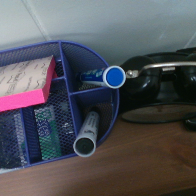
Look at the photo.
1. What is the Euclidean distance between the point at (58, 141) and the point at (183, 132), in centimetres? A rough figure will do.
16cm
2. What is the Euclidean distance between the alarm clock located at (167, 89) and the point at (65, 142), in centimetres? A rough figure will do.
14cm
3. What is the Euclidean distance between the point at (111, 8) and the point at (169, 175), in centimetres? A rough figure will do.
22cm
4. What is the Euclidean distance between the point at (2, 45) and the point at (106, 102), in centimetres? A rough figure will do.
15cm
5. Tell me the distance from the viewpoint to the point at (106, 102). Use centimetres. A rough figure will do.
32cm
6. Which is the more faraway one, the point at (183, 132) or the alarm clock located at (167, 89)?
the point at (183, 132)
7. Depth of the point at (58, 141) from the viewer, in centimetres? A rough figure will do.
29cm
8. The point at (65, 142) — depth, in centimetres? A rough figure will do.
30cm
